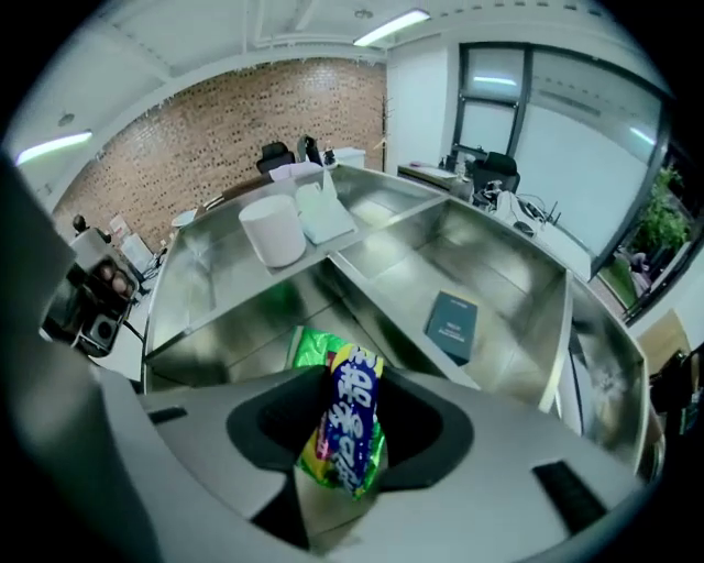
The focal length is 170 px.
How far does the camera sit from the surface at (483, 296)? In centimeters, please. Round it.
20
the depth at the surface at (325, 158)? In centimeters, please. Round it.
216
Find the real distance, not the image one, between the surface at (448, 161) and the surface at (469, 238). In centimeters, please. Round it.
212
Who's farther from the camera here, the surface at (448, 161) or the surface at (470, 260)?
surface at (448, 161)
